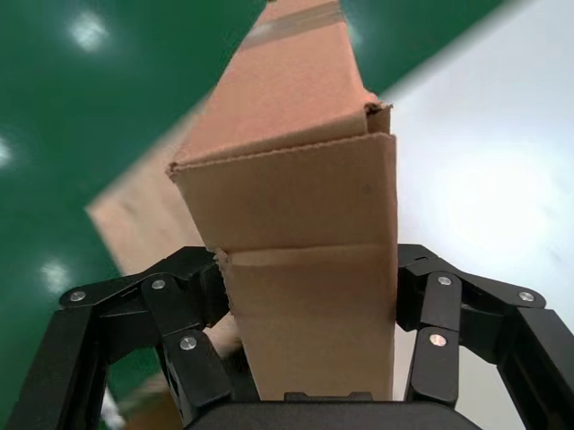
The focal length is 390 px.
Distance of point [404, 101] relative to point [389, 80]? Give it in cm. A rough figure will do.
approx 3 cm
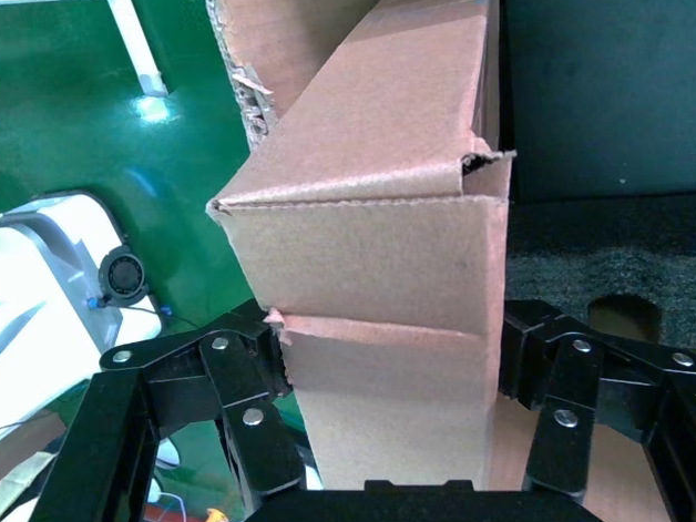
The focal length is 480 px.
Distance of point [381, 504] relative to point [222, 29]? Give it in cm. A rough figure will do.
approx 19 cm
